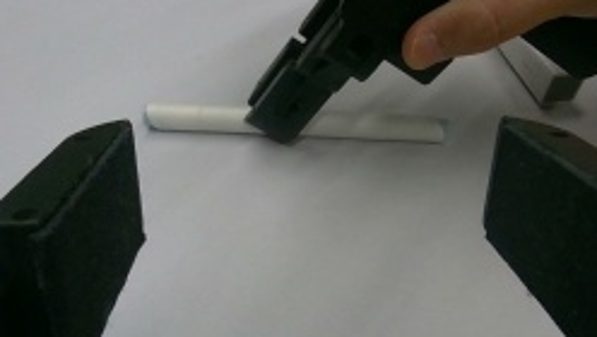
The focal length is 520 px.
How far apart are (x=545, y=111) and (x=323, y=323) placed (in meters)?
0.173

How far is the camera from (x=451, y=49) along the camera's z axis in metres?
0.176

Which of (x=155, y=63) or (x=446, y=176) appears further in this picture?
(x=155, y=63)

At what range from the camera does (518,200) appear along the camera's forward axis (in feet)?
0.331

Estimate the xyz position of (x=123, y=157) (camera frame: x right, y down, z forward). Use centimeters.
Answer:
(-3.3, -0.2, 9.7)

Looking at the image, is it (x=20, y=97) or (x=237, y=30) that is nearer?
(x=20, y=97)

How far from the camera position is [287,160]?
0.247 m

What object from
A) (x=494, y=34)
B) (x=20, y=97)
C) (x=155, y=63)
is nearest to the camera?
(x=494, y=34)

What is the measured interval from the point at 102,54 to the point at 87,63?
0.012 m

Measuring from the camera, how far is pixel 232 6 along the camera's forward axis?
0.356 metres

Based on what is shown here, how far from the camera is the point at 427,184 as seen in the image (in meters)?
0.238

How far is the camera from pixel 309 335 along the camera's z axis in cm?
18.3

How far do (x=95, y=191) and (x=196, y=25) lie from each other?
0.272 meters

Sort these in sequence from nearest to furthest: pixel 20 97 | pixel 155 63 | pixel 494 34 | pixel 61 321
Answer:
pixel 61 321
pixel 494 34
pixel 20 97
pixel 155 63

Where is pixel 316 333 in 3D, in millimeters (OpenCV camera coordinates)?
(6, 58, 184)

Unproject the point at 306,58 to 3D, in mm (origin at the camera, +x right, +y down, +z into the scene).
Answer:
(3, -43, 205)

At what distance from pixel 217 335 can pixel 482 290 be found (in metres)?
0.100

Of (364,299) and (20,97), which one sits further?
(20,97)

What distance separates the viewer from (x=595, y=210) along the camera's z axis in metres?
0.081

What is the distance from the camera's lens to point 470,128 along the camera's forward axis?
266 millimetres

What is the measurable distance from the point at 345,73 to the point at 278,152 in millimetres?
70

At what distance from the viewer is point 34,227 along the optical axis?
6.9cm

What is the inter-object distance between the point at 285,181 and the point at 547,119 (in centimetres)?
14.3
